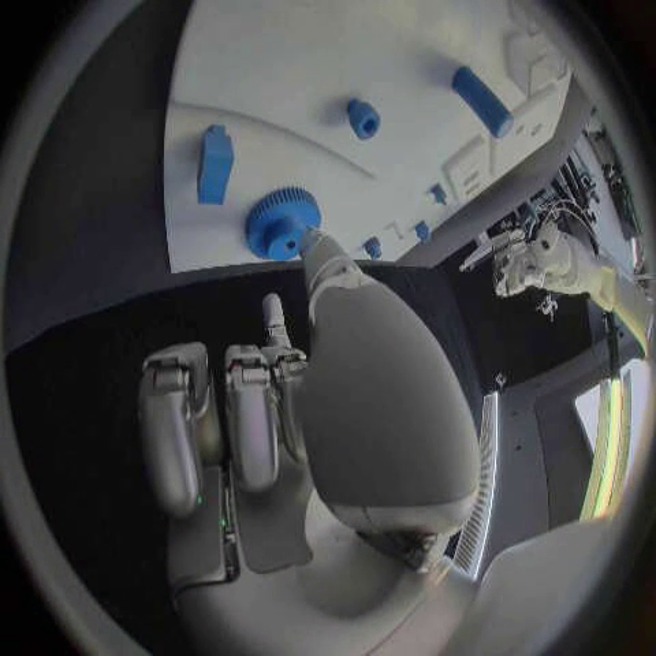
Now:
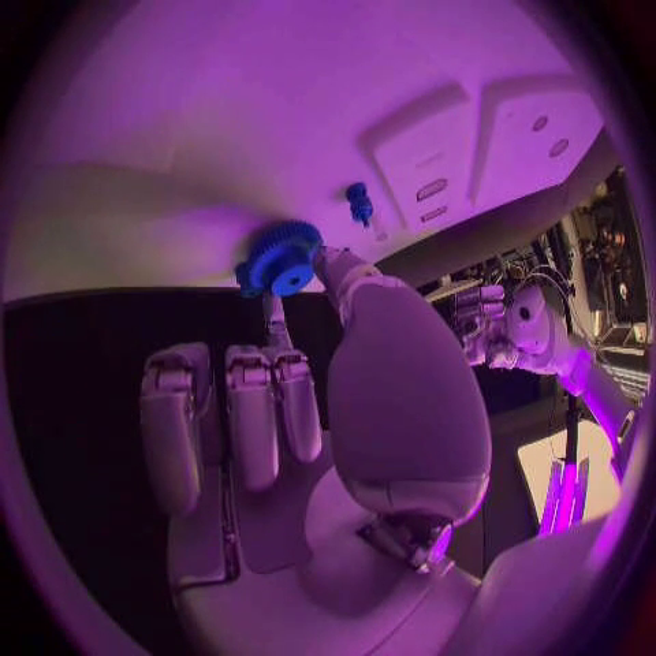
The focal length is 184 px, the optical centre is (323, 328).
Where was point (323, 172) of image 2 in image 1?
[425, 182]
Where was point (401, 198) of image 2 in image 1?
[456, 186]
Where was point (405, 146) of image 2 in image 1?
[460, 166]
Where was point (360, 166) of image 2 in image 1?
[439, 176]
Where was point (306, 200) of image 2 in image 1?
[415, 195]
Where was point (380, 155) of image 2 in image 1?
[450, 172]
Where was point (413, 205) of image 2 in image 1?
[461, 188]
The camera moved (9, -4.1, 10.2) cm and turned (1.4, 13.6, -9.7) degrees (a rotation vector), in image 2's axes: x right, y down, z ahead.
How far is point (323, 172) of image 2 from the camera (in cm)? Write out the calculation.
Match in image 1: (425, 182)
Lens distortion: too large to triangulate
Depth by eye: about 8.3 cm
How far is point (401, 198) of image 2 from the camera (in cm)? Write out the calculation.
Match in image 1: (456, 186)
Lens distortion: too large to triangulate
Depth by eye: about 10.5 cm
